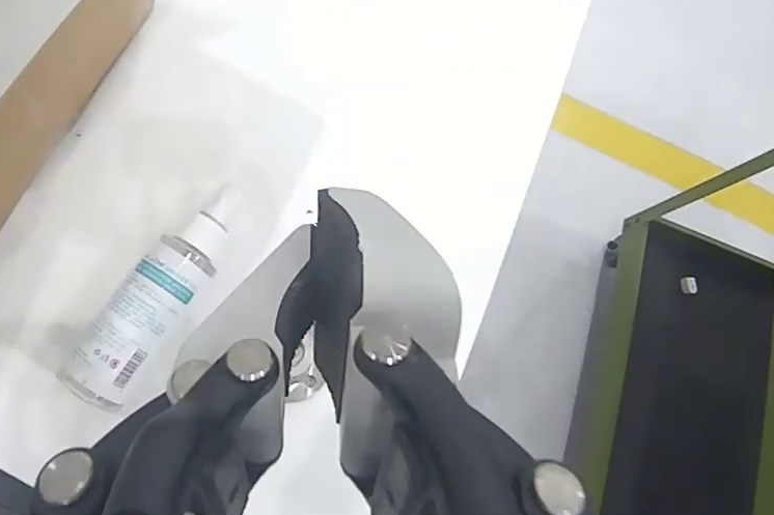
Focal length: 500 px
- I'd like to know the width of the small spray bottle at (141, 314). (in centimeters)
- 3.5 cm
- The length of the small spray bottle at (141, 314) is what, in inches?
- 5.4 in
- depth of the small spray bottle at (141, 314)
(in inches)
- 10.3 in
